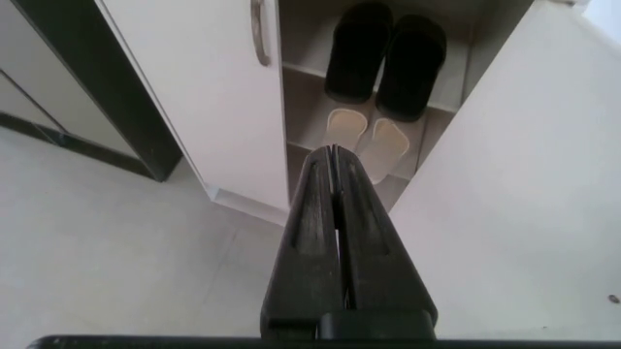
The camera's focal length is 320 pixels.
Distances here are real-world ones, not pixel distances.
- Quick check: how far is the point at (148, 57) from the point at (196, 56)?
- 10.4 centimeters.
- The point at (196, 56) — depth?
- 53.1 centimeters.
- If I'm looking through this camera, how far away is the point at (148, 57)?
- 56.5 centimeters.
